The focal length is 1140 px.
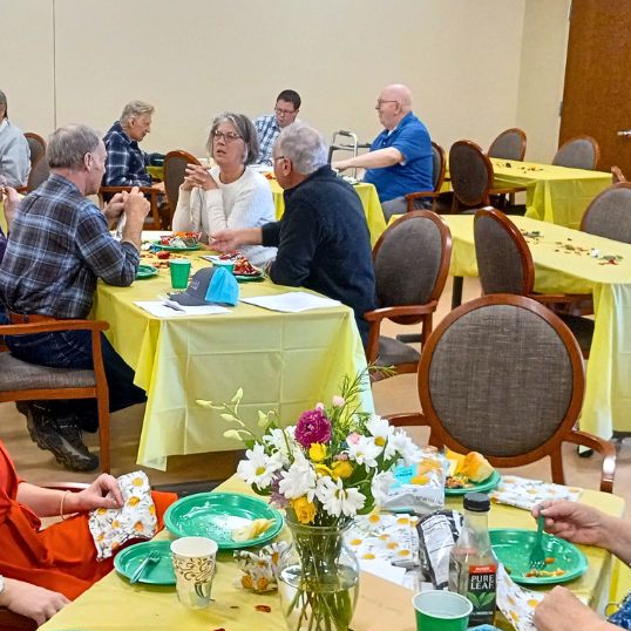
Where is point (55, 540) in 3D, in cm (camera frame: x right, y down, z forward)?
(-54, 47, 233)

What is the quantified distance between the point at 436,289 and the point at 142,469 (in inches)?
54.5

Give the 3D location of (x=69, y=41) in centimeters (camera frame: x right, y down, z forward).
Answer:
(-197, -218, 927)

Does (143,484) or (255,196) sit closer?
(143,484)

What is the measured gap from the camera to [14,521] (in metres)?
2.21

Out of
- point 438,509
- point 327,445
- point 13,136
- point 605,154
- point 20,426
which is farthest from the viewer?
point 605,154

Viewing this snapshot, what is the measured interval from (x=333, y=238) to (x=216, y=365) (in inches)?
29.3

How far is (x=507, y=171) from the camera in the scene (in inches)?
327

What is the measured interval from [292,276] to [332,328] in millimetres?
364

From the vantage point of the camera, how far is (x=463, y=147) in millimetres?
7960

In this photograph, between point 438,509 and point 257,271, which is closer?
point 438,509

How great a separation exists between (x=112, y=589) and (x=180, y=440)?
2.06 metres

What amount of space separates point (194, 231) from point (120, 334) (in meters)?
1.38

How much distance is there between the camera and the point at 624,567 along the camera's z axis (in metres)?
2.19

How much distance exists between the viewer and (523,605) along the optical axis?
177 centimetres

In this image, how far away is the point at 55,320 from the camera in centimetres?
405

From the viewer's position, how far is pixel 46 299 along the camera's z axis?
4.11 m

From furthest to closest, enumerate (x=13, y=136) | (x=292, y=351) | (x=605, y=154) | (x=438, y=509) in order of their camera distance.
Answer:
1. (x=605, y=154)
2. (x=13, y=136)
3. (x=292, y=351)
4. (x=438, y=509)

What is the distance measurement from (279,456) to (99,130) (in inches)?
323

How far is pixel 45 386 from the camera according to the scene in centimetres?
404

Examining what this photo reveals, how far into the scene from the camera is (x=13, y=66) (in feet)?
29.8

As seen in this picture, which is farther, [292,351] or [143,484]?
[292,351]

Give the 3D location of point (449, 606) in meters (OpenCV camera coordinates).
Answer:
(0.20, 0.42, 1.64)
